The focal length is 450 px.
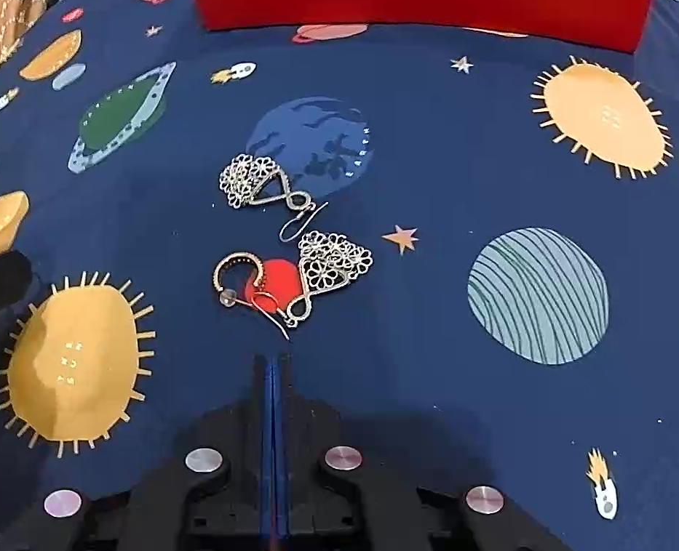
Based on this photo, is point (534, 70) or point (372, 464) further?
point (534, 70)

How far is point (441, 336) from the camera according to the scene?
5.24 inches

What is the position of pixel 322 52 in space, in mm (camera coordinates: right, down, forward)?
(-5, -106, 198)

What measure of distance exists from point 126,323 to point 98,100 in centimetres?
14.1

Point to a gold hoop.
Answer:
[234,277]

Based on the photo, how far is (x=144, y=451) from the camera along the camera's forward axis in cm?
12.2

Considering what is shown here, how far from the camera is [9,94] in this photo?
230mm

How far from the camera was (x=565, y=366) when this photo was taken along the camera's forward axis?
0.12 m

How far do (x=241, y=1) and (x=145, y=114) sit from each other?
0.262 feet

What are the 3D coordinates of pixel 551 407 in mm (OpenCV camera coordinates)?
(63, 39, 119)

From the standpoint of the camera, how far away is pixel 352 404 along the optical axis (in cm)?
12.6

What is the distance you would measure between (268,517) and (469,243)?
107 mm

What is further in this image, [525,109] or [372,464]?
[525,109]

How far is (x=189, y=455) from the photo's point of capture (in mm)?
77

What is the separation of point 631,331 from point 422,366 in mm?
73

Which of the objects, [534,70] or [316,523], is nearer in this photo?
[316,523]

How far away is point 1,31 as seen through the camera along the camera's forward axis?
305 mm

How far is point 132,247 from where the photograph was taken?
158mm
